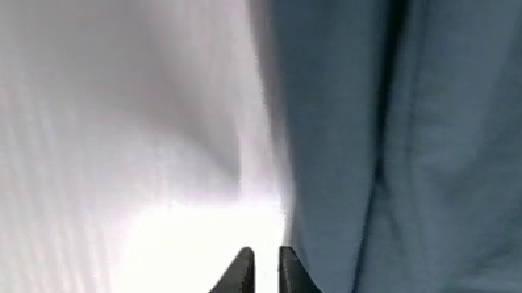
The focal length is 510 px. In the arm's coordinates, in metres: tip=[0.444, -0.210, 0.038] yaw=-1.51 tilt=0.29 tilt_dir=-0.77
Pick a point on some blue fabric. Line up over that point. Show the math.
Blue fabric: pixel (480, 26)
Where the gripper would land: (248, 203)
Gap right in the picture: about 0.064 m
Gap up in the picture: about 0.055 m
Picture right, in the arm's axes = (cos(yaw), sin(yaw)) = (cos(-1.51), sin(-1.51)) = (0.061, -0.998)
Picture up, in the arm's axes = (-sin(yaw), cos(yaw)) = (0.998, 0.061)
Move = gap right * picture right + gap up * picture up = 0.064 * (0.061, -0.998) + 0.055 * (0.998, 0.061) = (0.059, -0.061) m
New position = tip + move = (0.444, -0.210) + (0.059, -0.061) = (0.503, -0.271) m
Length of the move = sqrt(0.059^2 + (-0.061)^2) = 0.085 m
Lined up already (within 0.02 m)? 0.085 >= 0.02, so no
